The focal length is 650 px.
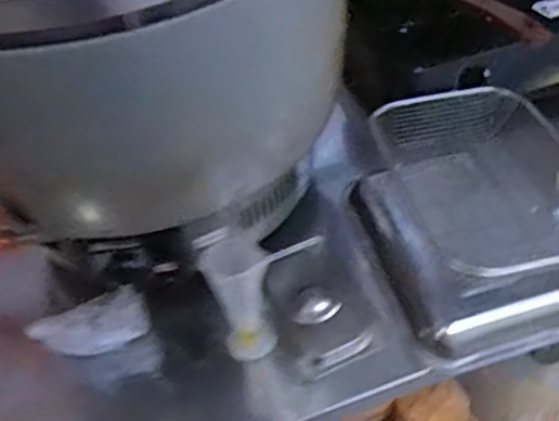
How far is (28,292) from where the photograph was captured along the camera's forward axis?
0.910 m

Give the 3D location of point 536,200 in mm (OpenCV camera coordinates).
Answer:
(330, -13, 805)

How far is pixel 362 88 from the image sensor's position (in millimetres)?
1026

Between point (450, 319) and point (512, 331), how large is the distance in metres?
0.067

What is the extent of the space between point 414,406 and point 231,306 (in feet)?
2.234

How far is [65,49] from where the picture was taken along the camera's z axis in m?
0.482

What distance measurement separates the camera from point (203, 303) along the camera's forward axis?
845mm

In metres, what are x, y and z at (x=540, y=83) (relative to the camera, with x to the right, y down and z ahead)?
(0.368, -0.178, 0.886)

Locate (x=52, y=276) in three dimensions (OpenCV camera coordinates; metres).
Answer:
(-0.304, 0.089, 0.920)

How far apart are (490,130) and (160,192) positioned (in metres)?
0.448

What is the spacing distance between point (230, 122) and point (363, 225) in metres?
0.257

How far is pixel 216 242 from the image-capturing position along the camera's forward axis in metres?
0.678

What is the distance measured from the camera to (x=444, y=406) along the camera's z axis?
1.194 meters

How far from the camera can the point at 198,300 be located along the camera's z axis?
0.840 meters

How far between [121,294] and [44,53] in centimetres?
27.1

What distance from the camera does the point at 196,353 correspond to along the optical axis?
0.854 m

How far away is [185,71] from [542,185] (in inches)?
19.90

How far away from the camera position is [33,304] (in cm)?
92.6

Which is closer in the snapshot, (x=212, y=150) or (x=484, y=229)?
(x=212, y=150)

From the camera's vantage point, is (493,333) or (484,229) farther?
(484,229)
